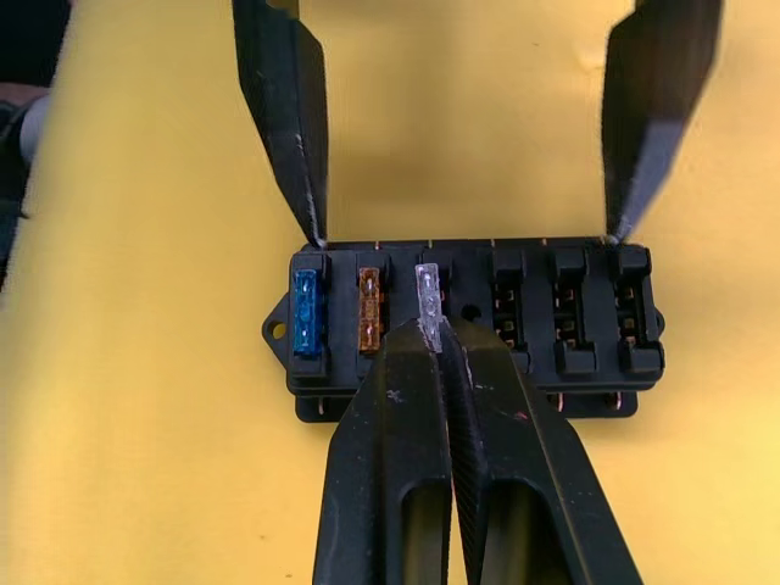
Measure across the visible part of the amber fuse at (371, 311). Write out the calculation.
Actual size: about 2.1 cm
Edges: (371, 267), (371, 354)
Apparent size = 354 - 267 = 87 px
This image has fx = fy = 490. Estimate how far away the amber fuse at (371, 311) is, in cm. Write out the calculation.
Distance from the camera = focal length * actual size / apparent size = 490 * 2.1 / 87 = 11.8 cm
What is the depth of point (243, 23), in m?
0.103
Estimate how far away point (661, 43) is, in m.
0.099
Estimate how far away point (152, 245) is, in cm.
15.3
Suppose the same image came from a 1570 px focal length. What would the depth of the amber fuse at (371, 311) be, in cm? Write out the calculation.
Distance from the camera = focal length * actual size / apparent size = 1570 * 2.1 / 87 = 37.9 cm
